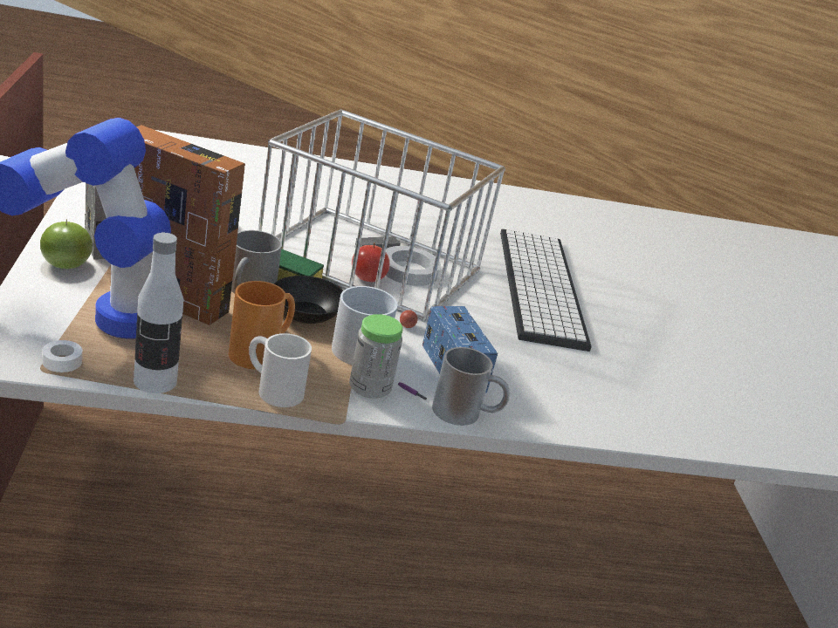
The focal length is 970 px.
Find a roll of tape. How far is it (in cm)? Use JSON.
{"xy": [62, 362], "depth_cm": 135.5}
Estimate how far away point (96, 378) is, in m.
1.37
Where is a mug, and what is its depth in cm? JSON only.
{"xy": [465, 387], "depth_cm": 140.3}
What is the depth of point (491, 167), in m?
1.78
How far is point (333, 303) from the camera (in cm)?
164.1
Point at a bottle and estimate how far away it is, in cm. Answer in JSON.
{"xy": [159, 321], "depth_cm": 130.3}
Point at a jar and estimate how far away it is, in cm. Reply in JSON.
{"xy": [376, 356], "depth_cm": 140.8}
